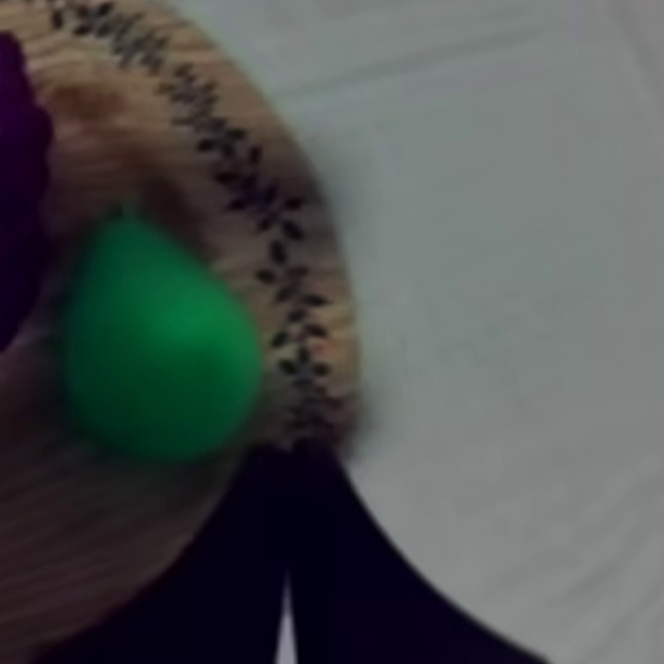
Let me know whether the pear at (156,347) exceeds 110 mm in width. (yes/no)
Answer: no
